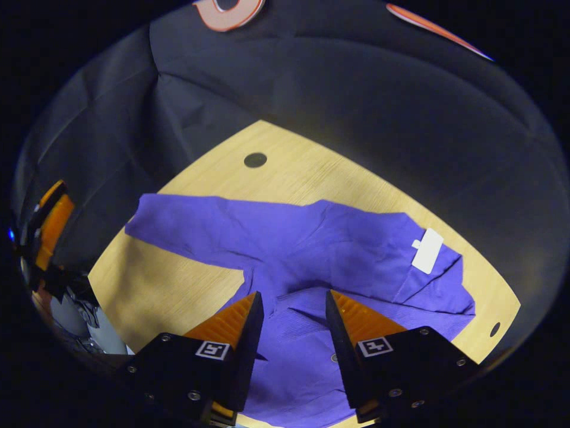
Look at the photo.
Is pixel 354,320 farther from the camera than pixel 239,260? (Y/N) N
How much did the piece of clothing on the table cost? The photo can't tell us what the clothing cost.
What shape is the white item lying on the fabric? Roughly rectangular, with a small tab
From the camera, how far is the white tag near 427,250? about 11.2 inches
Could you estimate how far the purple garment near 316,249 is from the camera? about 12.9 inches
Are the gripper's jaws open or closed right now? The gripper is open, with a gap between its two jaws.
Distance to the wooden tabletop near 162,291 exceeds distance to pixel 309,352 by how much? about 3.4 inches
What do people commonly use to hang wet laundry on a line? Clothespins
